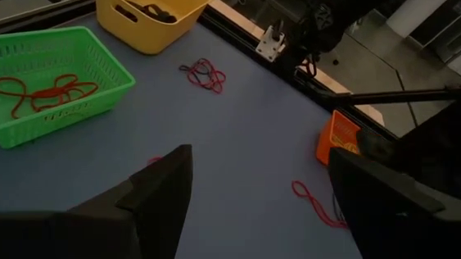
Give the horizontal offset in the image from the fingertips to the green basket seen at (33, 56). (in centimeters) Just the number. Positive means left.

26.4

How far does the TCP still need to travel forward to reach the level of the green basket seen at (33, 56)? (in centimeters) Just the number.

22.8

